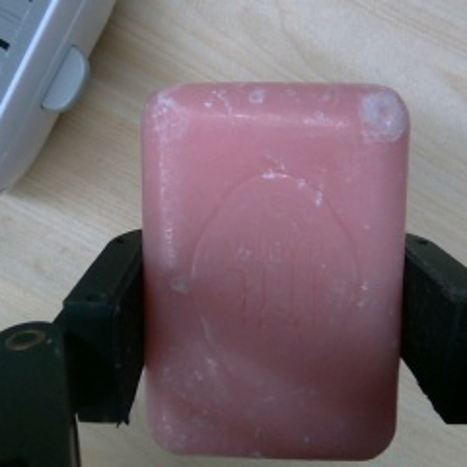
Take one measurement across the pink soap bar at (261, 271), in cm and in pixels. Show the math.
Physical size ~ 5.0 cm
Endpoints: (144, 271), (401, 271)
Size in the image = 401 - 144 = 257 px
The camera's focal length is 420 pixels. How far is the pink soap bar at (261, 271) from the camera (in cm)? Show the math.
Depth = focal length * physical size / size in the image = 420 * 5.0 / 257 = 8.2 cm
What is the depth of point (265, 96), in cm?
7.7
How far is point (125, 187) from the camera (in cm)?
17.0
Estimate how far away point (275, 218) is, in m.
0.078
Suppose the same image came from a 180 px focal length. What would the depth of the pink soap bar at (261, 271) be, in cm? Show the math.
Depth = focal length * physical size / size in the image = 180 * 5.0 / 257 = 3.5 cm
